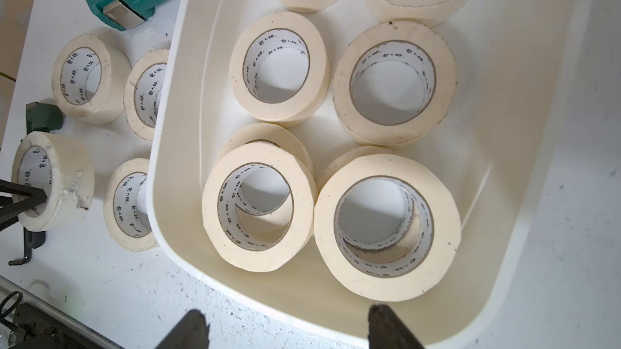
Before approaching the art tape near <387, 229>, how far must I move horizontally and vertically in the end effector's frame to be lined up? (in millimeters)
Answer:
117 millimeters to the right and 81 millimeters down
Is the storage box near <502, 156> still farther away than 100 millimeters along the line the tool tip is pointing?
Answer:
yes
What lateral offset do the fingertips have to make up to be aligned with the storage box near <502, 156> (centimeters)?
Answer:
18.4 centimeters to the right
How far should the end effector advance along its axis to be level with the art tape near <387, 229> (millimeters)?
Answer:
166 millimeters
